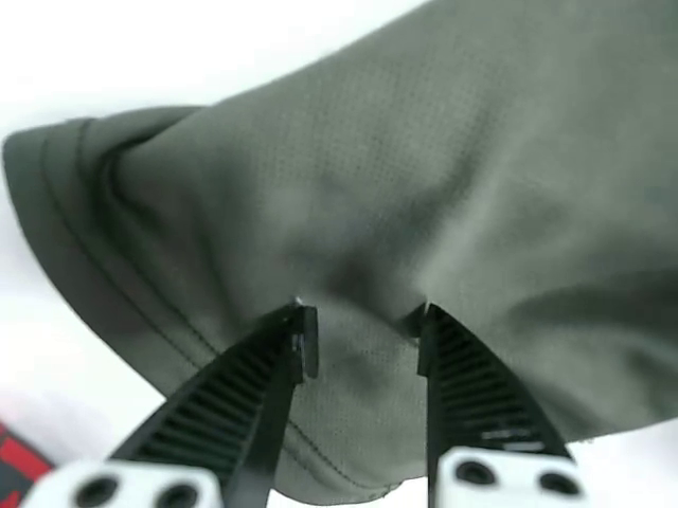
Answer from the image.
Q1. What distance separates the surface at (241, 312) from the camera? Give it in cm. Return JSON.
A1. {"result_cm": 12.1}

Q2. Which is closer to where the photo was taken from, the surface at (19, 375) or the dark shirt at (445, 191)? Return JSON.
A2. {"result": "dark shirt at (445, 191)"}

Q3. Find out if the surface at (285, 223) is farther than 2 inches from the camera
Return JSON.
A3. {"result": true}

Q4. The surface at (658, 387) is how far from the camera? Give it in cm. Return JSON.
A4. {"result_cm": 14.3}

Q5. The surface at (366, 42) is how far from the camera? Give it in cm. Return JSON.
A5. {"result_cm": 8.8}

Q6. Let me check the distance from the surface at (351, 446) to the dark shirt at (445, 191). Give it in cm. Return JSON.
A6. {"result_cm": 9.1}

